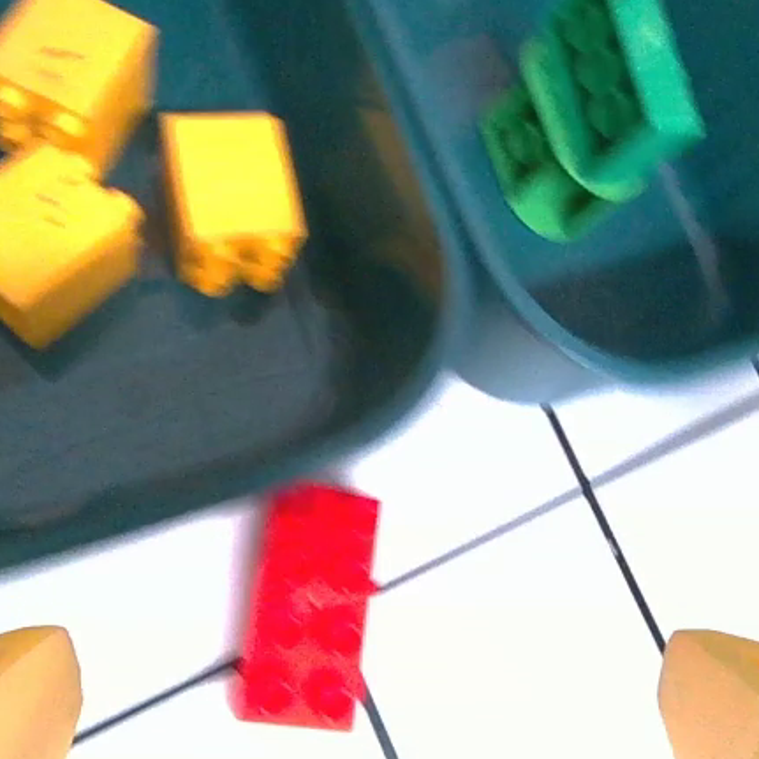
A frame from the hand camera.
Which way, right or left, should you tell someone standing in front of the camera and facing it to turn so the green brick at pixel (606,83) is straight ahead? left
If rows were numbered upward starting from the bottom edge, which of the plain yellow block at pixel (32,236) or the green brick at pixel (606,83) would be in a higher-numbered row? the green brick
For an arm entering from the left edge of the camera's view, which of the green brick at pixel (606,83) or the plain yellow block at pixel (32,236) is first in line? the plain yellow block
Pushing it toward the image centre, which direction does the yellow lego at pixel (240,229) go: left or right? right
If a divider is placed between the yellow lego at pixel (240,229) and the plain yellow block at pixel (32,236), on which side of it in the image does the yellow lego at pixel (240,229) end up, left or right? right
